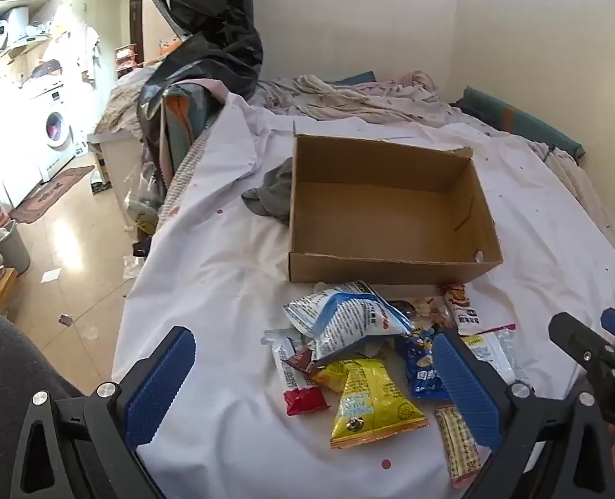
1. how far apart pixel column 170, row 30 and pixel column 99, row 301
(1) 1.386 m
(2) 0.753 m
(1)
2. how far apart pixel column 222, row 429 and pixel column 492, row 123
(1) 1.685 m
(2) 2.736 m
(1)
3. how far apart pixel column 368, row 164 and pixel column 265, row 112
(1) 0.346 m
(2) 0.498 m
(2)
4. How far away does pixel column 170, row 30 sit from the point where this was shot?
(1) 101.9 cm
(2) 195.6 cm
(1)
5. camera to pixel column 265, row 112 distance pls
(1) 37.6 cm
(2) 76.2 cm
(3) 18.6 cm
(2)
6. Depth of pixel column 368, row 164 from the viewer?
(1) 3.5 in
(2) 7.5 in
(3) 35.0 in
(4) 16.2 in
(4)
